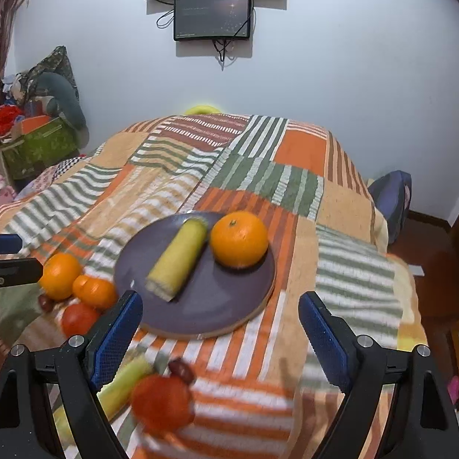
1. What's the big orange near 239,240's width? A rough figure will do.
0.07 m
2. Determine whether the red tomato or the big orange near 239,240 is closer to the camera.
The red tomato
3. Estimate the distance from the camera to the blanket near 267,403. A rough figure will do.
0.16 m
